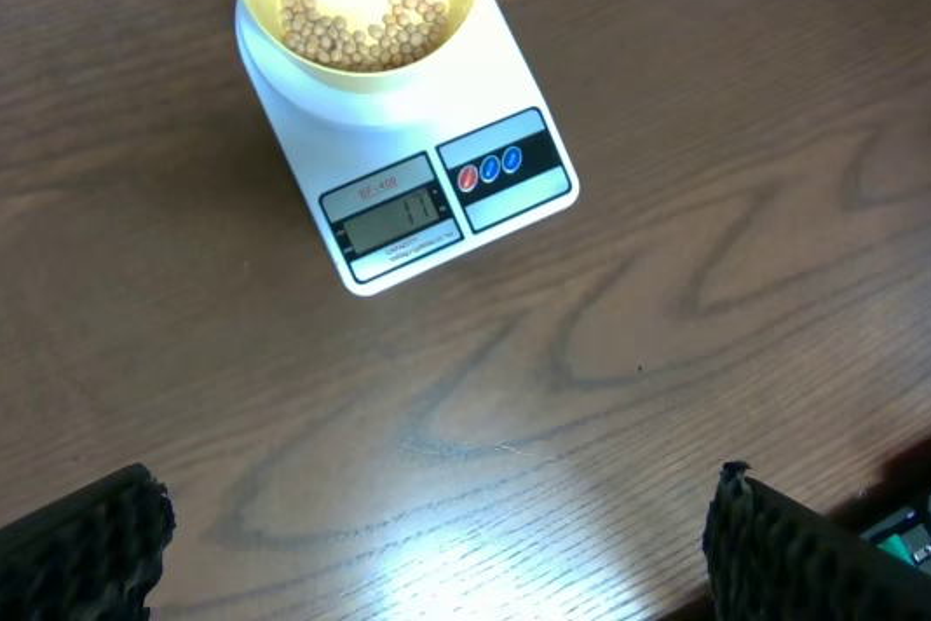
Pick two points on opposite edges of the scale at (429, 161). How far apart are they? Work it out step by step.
Physical size: about 15.0 cm
Edge pixels: (287, 155), (519, 51)
Apparent size = sqrt((519 - 287)^2 + (155 - 51)^2) = 254 px
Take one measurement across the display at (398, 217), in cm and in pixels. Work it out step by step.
Physical size: about 5.3 cm
Edge pixels: (349, 239), (434, 202)
Apparent size = sqrt((434 - 349)^2 + (239 - 202)^2) = 93 px
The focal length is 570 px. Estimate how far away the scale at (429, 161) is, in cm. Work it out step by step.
Depth = focal length * physical size / apparent size = 570 * 15.0 / 254 = 33.7 cm
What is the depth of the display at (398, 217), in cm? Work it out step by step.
Depth = focal length * physical size / apparent size = 570 * 5.3 / 93 = 32.5 cm
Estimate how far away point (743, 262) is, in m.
0.362
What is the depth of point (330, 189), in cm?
31.7
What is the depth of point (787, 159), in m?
0.373
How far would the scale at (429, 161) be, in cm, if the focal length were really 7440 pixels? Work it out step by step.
Depth = focal length * physical size / apparent size = 7440 * 15.0 / 254 = 439.4 cm
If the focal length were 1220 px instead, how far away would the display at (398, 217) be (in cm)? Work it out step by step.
Depth = focal length * physical size / apparent size = 1220 * 5.3 / 93 = 69.5 cm
